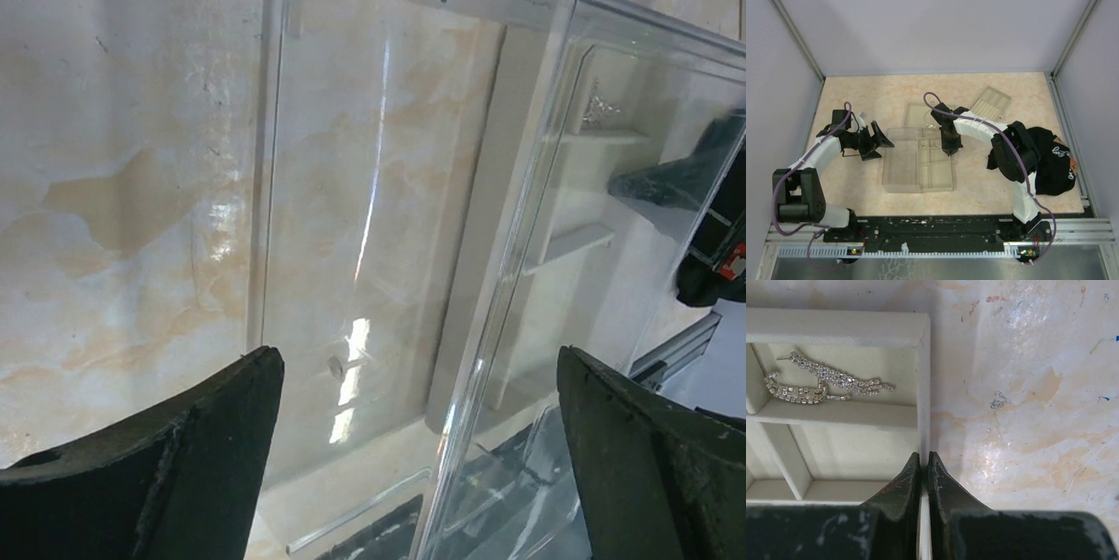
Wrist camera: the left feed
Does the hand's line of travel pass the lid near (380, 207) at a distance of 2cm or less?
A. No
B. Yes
A.
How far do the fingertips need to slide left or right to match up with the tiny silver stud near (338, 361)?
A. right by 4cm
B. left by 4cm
B.
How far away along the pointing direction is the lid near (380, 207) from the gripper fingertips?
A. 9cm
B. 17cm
A.
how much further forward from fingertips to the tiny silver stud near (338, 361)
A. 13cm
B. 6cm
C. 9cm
B.
